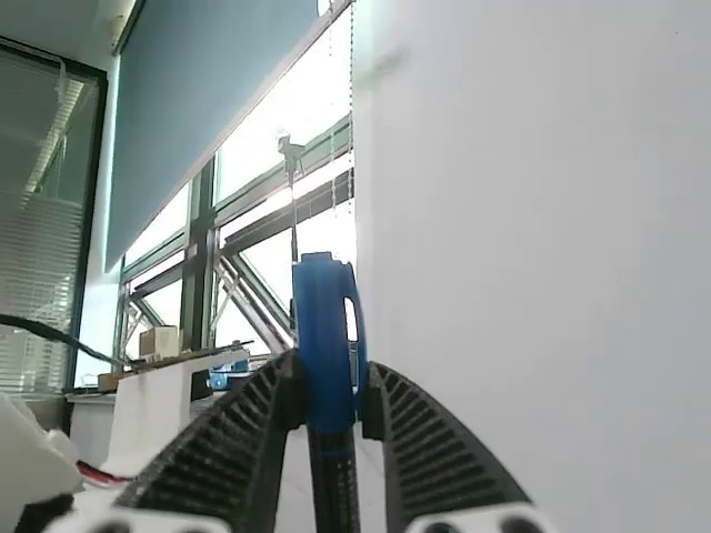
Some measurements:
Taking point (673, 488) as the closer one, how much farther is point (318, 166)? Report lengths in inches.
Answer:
22.2
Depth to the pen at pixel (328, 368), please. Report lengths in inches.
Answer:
4.8
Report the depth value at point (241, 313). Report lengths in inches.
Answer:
45.7
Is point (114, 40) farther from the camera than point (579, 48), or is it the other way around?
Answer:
point (114, 40)
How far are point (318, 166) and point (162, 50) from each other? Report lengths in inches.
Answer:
31.9
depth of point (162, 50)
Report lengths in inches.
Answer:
56.2
